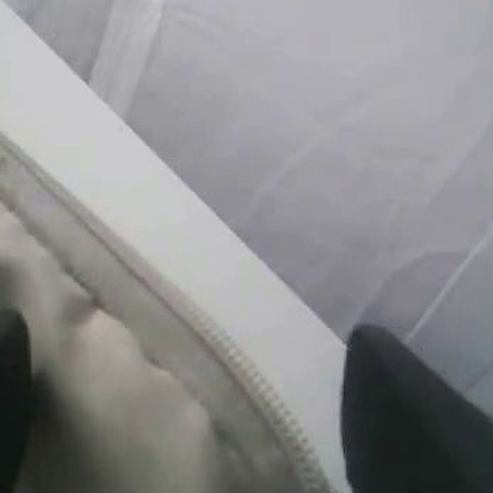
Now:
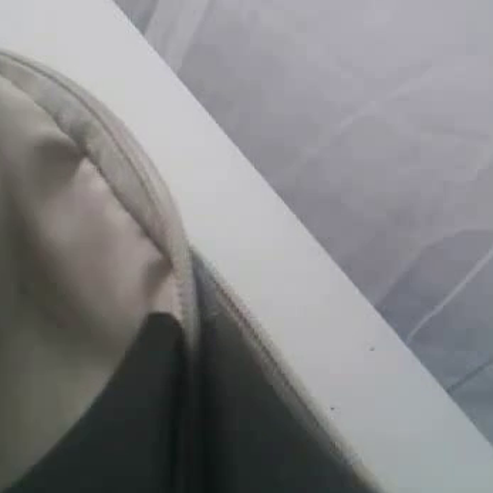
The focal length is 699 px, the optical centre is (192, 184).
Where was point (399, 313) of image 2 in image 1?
hidden
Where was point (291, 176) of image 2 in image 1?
[249, 215]
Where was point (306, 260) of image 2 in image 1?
[271, 298]
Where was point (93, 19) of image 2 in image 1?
[32, 71]
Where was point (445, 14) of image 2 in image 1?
[385, 40]
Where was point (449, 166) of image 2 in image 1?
[405, 190]
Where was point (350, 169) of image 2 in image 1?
[306, 203]
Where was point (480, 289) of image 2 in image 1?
[450, 312]
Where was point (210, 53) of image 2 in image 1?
[156, 98]
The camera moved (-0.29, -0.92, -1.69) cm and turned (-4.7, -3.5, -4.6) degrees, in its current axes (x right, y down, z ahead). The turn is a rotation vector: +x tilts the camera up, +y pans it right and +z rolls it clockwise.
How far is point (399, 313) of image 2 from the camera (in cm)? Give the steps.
In image 1: hidden, so can't triangulate
Depth by eye ≈ 52.7 cm
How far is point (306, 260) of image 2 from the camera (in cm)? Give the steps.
In image 1: (271, 298)
Lens distortion: small
With the camera's turn undone = (271, 298) rotated by (4.7, 3.5, 4.6) degrees = (306, 248)
Parallax in y = 248 - 260 = -12 px
Pixels from centre = 248 - 184 = 64 px
Depth = (focal length · move down - pixels from centre · move ahead) / parallax = (699 · (-0.92) - 64 · (-1.69)) / (-12) = (-643.08 - (-108.16)) / (-12) = -534.92 / (-12) = 44.6 cm
